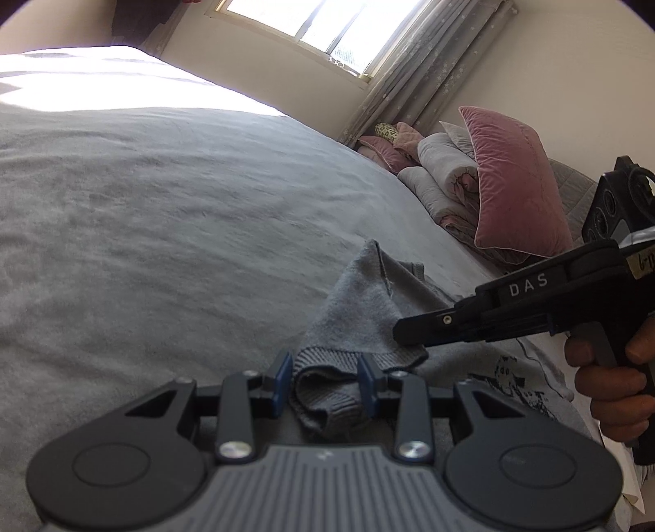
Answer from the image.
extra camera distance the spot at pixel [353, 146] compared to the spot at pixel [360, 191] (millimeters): 1481
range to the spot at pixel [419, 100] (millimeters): 2029
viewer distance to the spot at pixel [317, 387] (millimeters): 150
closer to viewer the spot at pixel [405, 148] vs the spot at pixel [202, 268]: spot at pixel [202, 268]
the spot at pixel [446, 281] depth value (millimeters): 491
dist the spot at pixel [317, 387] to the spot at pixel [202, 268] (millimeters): 101
